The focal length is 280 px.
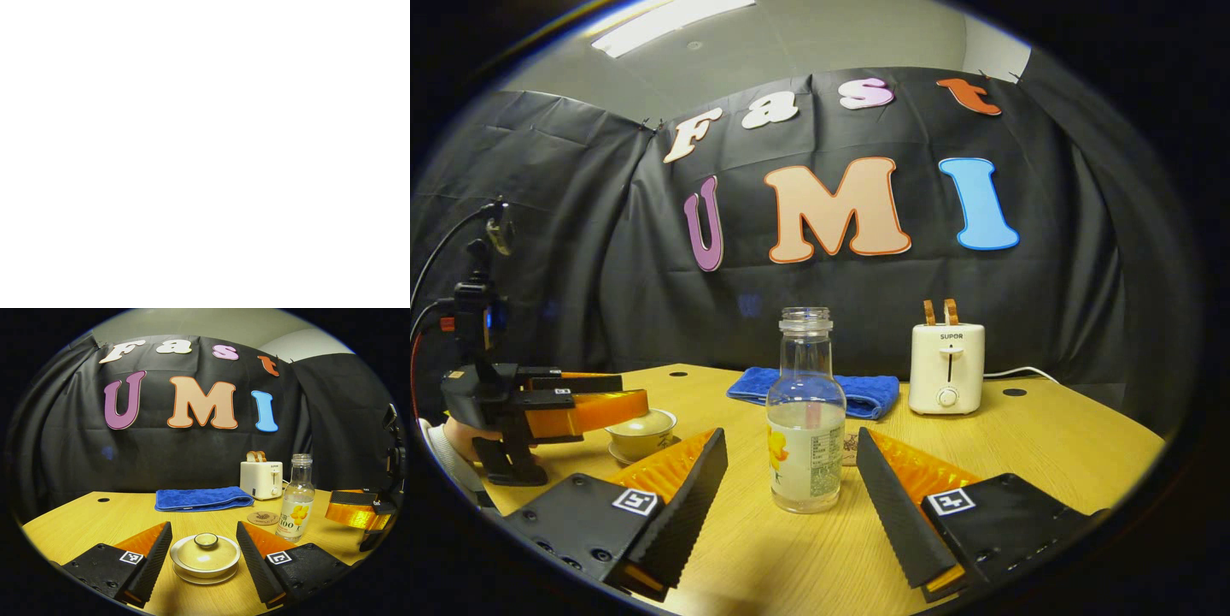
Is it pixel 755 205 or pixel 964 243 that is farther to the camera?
pixel 755 205

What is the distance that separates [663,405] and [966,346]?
56.0 centimetres

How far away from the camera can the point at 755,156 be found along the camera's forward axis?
30.63 inches

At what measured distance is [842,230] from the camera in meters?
0.686

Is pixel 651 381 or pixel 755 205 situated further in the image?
pixel 755 205

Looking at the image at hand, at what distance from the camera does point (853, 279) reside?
679 millimetres

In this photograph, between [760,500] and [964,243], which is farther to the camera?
[964,243]

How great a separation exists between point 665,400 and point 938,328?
53.7 cm

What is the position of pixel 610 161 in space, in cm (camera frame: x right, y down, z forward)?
(-101.6, -84.8, 85.7)

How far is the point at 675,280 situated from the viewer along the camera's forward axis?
0.862 m

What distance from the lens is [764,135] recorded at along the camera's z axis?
2.544 feet

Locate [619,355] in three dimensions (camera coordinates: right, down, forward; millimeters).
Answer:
(-765, 199, 821)

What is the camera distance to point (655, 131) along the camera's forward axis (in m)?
1.003

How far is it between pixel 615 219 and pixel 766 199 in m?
0.756

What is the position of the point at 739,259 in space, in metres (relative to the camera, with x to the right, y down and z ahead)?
(-0.240, -0.166, 0.781)

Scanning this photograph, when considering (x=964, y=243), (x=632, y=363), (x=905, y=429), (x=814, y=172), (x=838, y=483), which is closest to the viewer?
(x=838, y=483)

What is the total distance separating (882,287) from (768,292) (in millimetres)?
314

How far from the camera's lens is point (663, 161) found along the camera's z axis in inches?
36.79

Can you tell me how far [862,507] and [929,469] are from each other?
0.149m

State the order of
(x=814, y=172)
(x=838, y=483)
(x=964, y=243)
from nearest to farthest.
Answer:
(x=838, y=483) < (x=964, y=243) < (x=814, y=172)

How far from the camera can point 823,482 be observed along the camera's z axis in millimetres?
167

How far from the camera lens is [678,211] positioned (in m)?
0.871

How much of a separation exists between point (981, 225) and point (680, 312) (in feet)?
3.191
